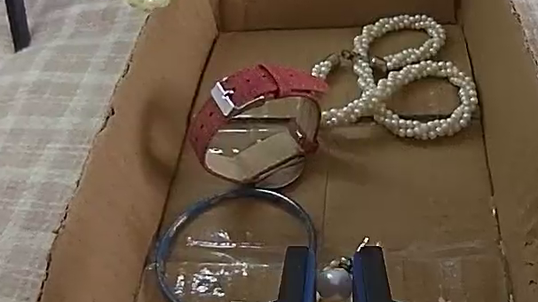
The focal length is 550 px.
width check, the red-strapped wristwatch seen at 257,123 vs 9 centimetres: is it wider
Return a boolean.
False

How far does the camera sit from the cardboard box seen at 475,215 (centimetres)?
23.3 centimetres

